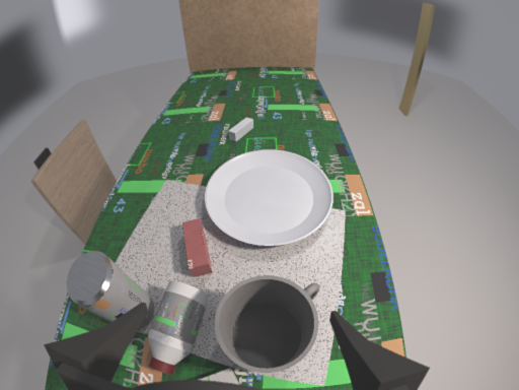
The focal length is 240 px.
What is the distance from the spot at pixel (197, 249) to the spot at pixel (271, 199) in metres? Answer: 0.157
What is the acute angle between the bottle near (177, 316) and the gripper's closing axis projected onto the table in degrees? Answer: 78
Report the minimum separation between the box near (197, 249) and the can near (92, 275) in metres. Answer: 0.071
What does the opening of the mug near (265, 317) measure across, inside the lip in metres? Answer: 0.089
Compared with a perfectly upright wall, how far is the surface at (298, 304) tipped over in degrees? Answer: 0
